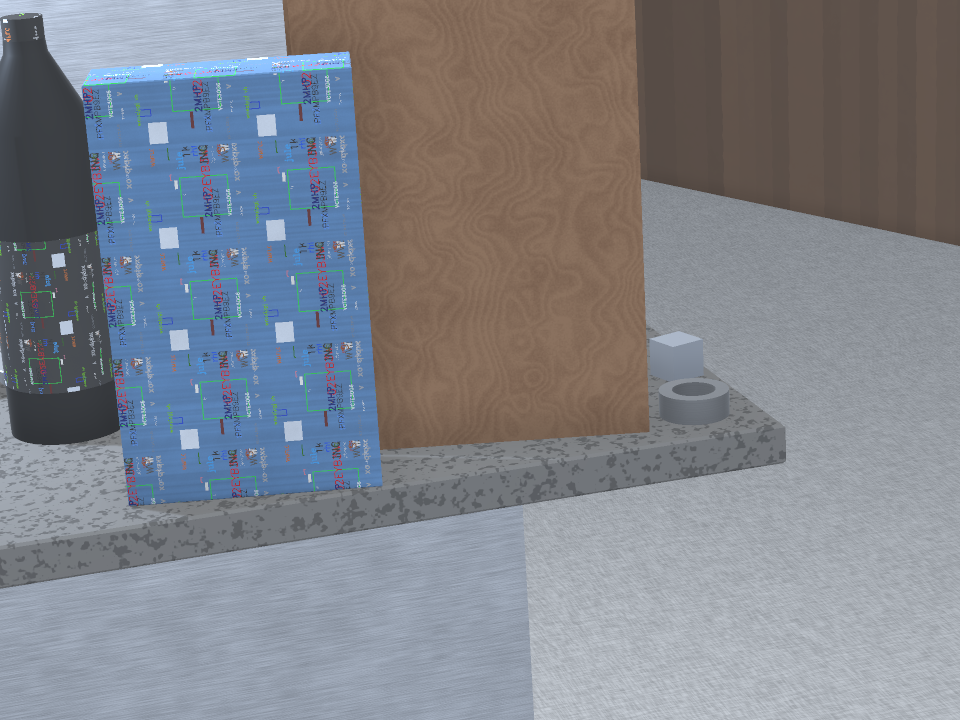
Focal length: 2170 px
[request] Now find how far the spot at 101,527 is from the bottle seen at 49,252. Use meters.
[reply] That's roughly 0.2 m.
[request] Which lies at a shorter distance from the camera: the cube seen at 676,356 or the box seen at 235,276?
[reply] Going with the box.
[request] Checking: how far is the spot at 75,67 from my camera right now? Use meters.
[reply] Roughly 2.1 m.
